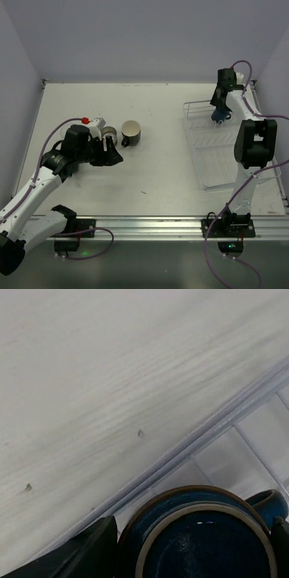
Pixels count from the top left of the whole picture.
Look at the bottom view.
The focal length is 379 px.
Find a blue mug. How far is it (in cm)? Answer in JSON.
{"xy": [198, 574], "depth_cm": 12.9}
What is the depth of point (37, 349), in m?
0.22
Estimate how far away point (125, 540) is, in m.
0.14
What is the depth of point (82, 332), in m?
0.22
